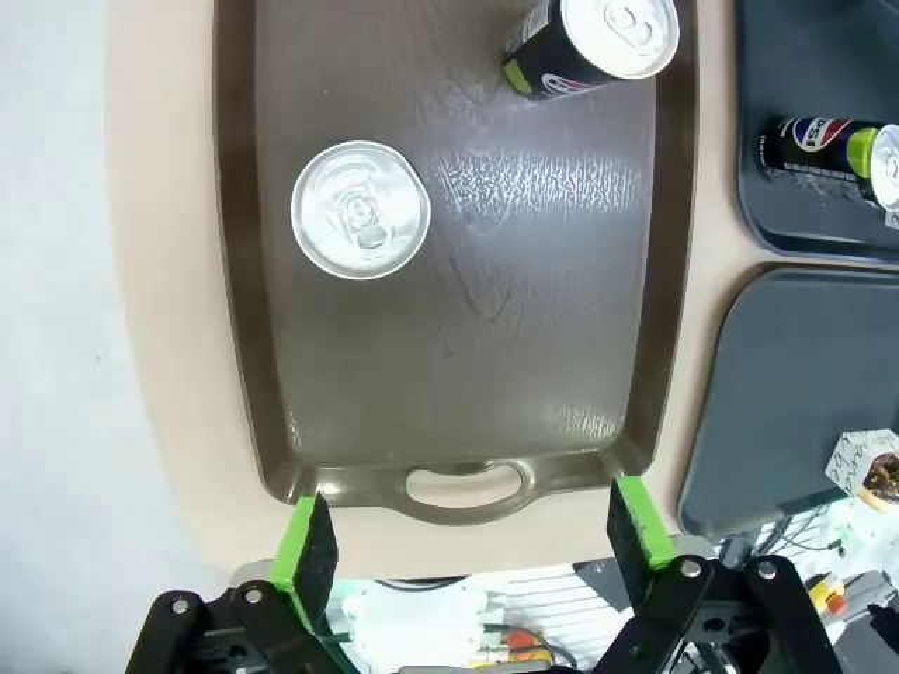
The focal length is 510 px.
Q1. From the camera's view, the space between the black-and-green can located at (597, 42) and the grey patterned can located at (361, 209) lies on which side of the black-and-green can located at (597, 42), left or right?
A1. left

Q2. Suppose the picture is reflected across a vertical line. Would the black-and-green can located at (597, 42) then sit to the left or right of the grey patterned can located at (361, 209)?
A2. left

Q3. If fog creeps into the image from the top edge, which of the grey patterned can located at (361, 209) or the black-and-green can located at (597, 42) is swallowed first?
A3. the black-and-green can

